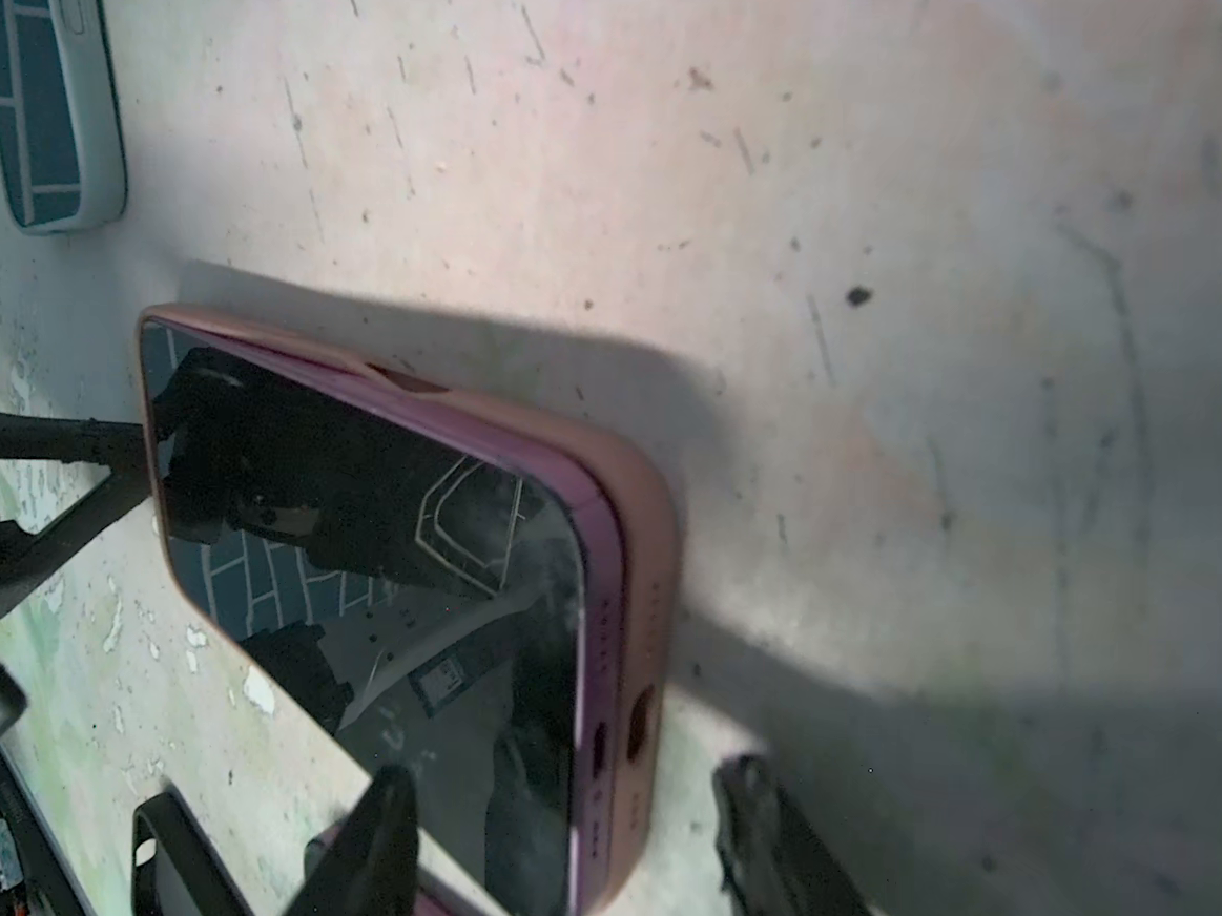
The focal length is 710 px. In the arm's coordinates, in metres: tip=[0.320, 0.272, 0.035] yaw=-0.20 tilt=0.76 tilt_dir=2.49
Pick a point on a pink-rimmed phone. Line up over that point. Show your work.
Pink-rimmed phone: at (408, 540)
Where the gripper would land: (558, 794)
Offset right in the image ≈ -0.026 m
Offset up in the image ≈ 0.028 m
Image right, in the arm's axes = (cos(yaw), sin(yaw)) = (cos(-0.20), sin(-0.20)) = (0.980, -0.199)
Image up, in the arm's axes = (-sin(yaw), cos(yaw)) = (0.199, 0.980)
Move = offset right × image right + offset up × image up = -0.026 × (0.980, -0.199) + 0.028 × (0.199, 0.980) = (-0.020, 0.033) m
Goal = tip + move = (0.320, 0.272) + (-0.020, 0.033) = (0.300, 0.305) m
Distance to move = √((-0.020)² + 0.033²) = 0.039 m
Lined up before moving (within 0.02 m)? 0.039 ≥ 0.02, so no
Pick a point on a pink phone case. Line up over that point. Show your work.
Pink phone case: at (582, 461)
Where the gripper would land: (558, 794)
Offset right in the image ≈ 0.000 m
Offset up in the image ≈ 0.042 m
Image right, in the arm's axes = (cos(yaw), sin(yaw)) = (cos(-0.20), sin(-0.20)) = (0.980, -0.199)
Image up, in the arm's axes = (-sin(yaw), cos(yaw)) = (0.199, 0.980)
Move = offset right × image right + offset up × image up = 0.000 × (0.980, -0.199) + 0.042 × (0.199, 0.980) = (0.008, 0.041) m
Goal = tip + move = (0.320, 0.272) + (0.008, 0.041) = (0.328, 0.313) m
Distance to move = √(0.008² + 0.041²) = 0.042 m
Lined up before moving (within 0.02 m)? 0.042 ≥ 0.02, so no
